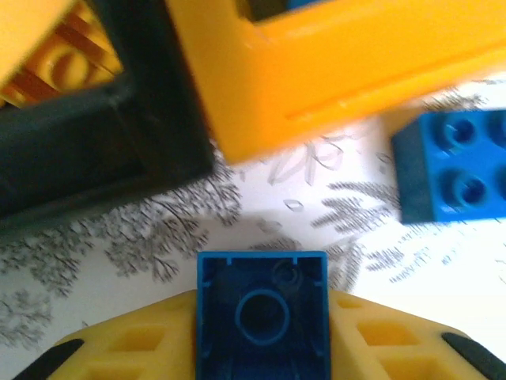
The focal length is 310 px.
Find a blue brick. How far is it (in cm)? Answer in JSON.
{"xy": [262, 301], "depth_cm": 8.5}
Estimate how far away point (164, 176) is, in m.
0.068
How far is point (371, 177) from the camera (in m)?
0.102
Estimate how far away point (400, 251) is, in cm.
9.9
